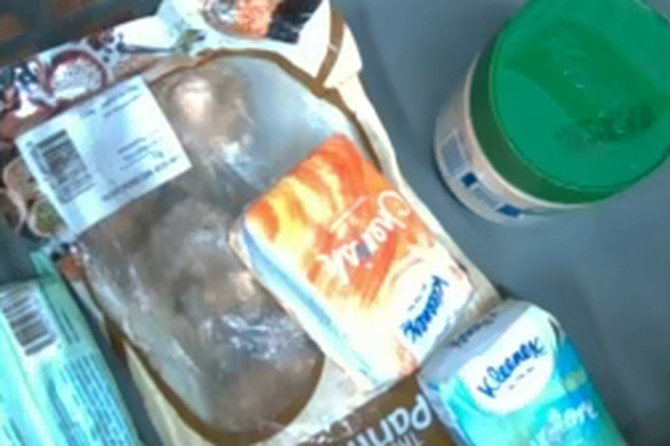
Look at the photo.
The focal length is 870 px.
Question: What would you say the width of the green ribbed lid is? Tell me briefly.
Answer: Somewhere near 0.066 m.

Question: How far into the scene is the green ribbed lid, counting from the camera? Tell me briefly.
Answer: Roughly 0.261 m from the viewpoint.

